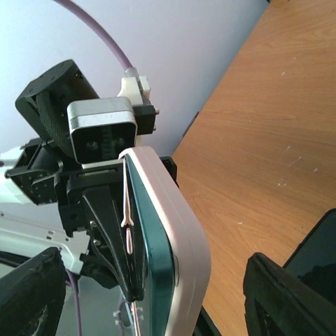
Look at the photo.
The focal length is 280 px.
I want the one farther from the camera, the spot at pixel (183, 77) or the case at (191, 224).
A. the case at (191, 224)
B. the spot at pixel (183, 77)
B
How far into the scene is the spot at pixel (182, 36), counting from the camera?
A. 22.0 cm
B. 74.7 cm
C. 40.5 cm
B
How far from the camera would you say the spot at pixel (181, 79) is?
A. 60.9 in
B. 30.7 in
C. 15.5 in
B
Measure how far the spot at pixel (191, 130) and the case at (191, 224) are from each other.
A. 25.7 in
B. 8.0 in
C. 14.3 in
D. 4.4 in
A
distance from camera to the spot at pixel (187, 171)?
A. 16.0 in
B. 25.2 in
B
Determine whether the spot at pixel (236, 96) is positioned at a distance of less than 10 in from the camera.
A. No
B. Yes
A
